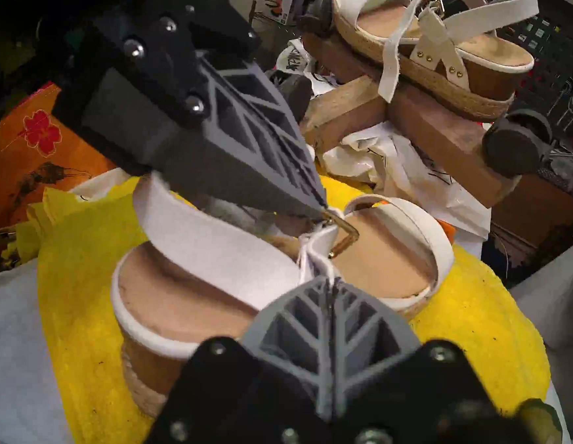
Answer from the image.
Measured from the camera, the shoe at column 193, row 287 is 10.7 cm away.
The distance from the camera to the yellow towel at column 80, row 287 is 15.9 cm.
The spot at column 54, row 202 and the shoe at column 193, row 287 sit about 19.9 cm from each other.
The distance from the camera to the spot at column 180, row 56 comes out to 7.6 cm.
